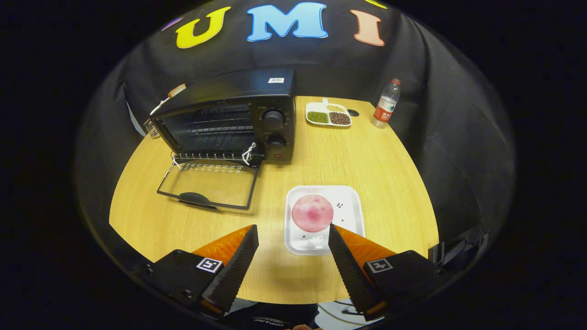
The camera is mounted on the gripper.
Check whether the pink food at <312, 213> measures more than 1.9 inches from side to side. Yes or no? Yes
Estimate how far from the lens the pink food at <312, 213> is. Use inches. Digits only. 11.0
